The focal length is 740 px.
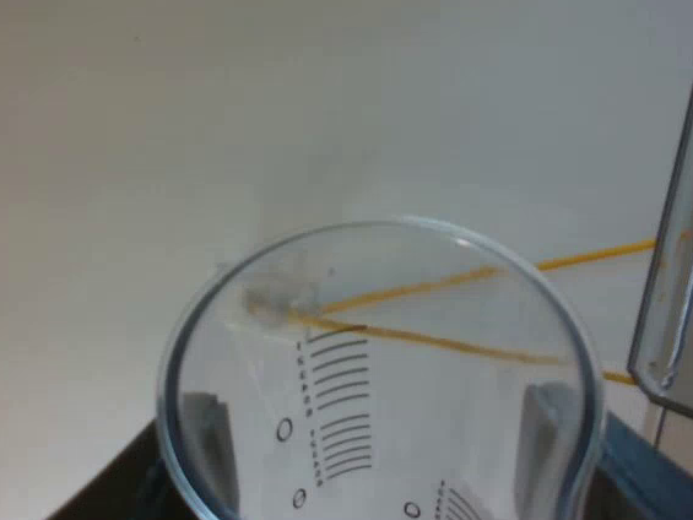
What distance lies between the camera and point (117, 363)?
2.769ft

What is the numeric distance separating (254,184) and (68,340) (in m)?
0.270

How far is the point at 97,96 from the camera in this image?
735mm

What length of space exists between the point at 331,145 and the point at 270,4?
16.9cm

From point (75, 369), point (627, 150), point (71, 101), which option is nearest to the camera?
point (71, 101)

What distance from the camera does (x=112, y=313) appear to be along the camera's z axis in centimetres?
83.3

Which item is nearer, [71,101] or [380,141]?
[71,101]

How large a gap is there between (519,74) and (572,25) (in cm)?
9.1

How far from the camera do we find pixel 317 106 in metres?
0.831

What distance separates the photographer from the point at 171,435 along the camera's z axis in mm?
99

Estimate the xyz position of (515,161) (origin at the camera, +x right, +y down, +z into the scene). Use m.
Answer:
(0.211, -0.123, 0.932)

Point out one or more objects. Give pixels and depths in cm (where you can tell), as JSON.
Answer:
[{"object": "wall", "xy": [195, 90], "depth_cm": 76.5}, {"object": "measuring glass", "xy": [379, 374]}]

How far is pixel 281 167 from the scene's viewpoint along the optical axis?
830 mm

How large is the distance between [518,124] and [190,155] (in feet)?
1.332

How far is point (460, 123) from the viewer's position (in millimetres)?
912

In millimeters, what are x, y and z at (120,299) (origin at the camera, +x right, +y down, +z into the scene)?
(-251, 45, 831)

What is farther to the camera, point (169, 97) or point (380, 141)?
point (380, 141)

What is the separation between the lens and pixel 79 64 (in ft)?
2.360
